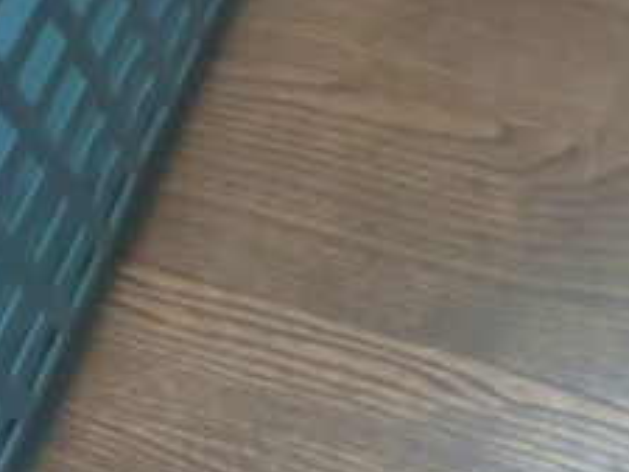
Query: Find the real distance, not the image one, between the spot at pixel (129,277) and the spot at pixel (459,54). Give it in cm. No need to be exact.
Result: Around 19 cm.
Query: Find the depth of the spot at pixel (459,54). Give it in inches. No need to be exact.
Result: Roughly 18 in from the viewpoint.
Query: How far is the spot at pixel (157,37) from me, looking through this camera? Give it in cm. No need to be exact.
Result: 39 cm from the camera.
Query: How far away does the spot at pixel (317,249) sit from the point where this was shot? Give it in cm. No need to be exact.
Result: 43 cm or so.
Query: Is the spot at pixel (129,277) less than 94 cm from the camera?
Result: yes
